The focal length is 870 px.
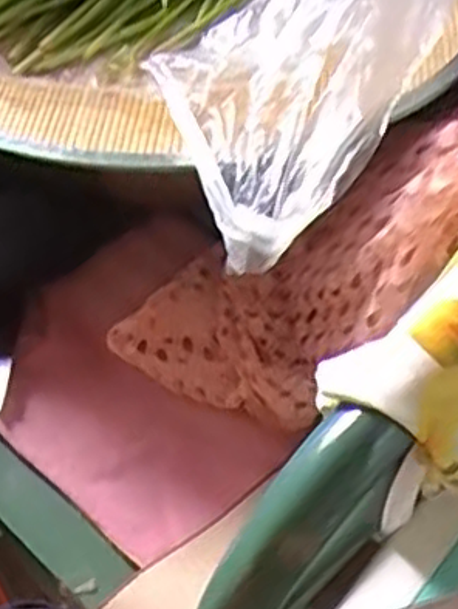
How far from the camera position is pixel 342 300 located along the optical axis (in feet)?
1.385

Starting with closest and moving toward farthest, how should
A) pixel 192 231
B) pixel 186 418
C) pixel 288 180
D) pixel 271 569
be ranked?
pixel 271 569 < pixel 288 180 < pixel 186 418 < pixel 192 231

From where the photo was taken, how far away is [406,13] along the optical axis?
380 millimetres

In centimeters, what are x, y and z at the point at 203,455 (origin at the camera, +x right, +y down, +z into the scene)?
(-1.4, 7.9, 45.4)

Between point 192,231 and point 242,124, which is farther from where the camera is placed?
point 192,231

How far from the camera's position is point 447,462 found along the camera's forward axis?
30.6 centimetres

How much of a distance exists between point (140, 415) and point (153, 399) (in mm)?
11

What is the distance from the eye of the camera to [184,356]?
47.3 centimetres

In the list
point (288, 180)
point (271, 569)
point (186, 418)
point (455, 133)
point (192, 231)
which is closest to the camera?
point (271, 569)

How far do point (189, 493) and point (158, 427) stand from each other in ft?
0.139

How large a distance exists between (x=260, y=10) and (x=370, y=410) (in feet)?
0.771

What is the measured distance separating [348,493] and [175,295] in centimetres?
22.5

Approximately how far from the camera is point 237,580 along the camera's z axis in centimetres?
29.7

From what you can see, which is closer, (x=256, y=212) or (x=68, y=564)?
(x=256, y=212)

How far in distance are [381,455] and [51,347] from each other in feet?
0.853

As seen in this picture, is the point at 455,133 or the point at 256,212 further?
the point at 455,133

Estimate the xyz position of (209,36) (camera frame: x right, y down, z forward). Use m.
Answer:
(-0.011, -0.135, 0.449)

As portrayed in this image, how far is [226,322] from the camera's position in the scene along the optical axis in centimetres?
47.2

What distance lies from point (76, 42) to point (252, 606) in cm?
28.7

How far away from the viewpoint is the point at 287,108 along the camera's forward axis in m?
0.381

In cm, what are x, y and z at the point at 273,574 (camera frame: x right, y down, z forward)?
(1.5, 9.2, 29.5)

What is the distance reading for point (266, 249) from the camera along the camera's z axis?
0.364 metres

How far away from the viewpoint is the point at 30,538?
434mm
